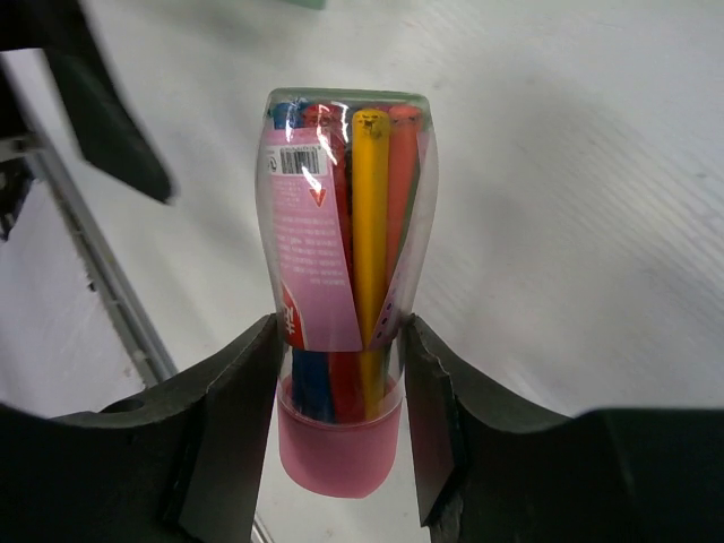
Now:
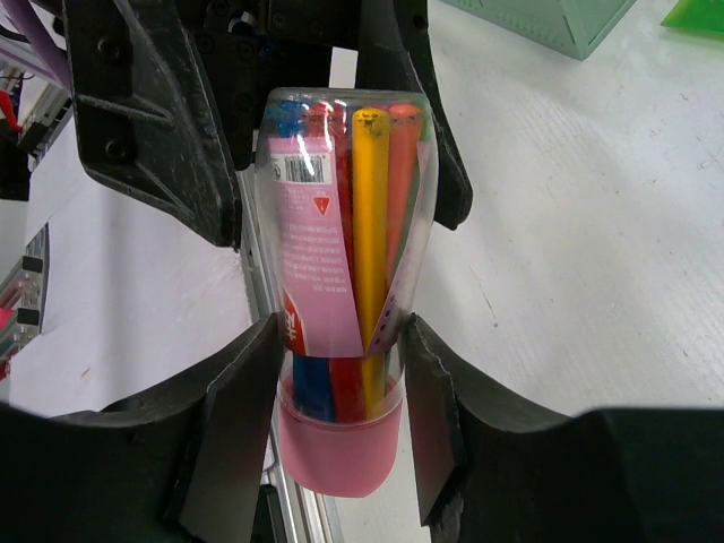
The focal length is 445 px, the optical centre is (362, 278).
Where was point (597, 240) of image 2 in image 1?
hidden
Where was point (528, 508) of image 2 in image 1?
on the gripper
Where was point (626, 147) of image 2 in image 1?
[376, 85]
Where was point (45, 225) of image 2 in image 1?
out of view
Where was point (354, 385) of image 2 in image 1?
moved
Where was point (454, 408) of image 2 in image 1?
on the gripper
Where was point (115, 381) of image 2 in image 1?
hidden
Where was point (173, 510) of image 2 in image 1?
on the gripper
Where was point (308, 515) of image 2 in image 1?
hidden
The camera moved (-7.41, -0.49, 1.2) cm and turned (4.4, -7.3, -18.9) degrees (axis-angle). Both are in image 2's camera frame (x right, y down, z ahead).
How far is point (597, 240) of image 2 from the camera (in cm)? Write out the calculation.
Same point in image 1: hidden, so can't triangulate
Depth by eye ≈ 24.0 cm
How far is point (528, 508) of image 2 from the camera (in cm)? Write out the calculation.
Same point in image 1: it moves with the camera, so can't triangulate
Depth by eye ≈ 5.0 cm
